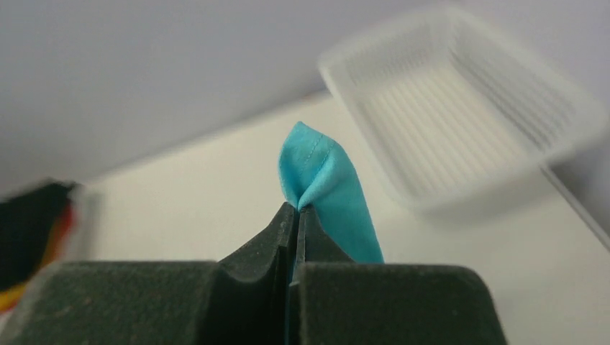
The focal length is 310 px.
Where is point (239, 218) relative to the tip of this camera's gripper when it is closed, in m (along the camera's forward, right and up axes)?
(0.403, -0.120, -0.065)

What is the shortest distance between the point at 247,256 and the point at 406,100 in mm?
572

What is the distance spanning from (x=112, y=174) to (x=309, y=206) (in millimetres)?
761

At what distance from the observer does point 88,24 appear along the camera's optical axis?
49.0 centimetres

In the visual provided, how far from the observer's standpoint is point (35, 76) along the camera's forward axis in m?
0.535

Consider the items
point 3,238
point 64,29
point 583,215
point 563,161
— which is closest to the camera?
point 583,215

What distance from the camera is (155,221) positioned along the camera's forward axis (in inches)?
23.93

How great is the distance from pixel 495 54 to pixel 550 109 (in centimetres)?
12.5

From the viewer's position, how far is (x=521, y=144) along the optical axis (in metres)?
0.469

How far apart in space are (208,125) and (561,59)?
620 mm

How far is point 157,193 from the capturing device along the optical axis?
2.140ft

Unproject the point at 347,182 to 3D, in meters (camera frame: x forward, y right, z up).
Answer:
(0.149, 0.018, -0.005)

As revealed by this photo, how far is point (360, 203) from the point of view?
0.151m

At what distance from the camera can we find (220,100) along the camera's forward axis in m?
0.645

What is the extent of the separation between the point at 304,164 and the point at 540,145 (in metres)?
0.450

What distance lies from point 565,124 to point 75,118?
32.28 inches

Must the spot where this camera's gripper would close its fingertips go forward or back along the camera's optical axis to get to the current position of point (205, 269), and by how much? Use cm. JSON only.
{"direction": "back", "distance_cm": 11.6}

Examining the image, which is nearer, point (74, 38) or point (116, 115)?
point (74, 38)

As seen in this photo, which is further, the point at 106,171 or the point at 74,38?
the point at 106,171

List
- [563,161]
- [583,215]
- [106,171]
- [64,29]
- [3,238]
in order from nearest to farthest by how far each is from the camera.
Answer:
[583,215], [563,161], [64,29], [3,238], [106,171]

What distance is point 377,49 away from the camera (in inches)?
22.35

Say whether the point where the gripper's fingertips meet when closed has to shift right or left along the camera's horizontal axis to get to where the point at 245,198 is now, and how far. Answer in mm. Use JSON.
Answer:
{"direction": "left", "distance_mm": 114}

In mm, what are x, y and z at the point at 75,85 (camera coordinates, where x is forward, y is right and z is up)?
(560, -426, 156)

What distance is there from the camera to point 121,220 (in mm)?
637

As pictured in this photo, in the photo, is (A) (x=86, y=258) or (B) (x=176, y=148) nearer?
(A) (x=86, y=258)

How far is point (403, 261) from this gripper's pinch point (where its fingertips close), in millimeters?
327

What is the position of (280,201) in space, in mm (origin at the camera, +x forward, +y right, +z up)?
(547, -52, -53)
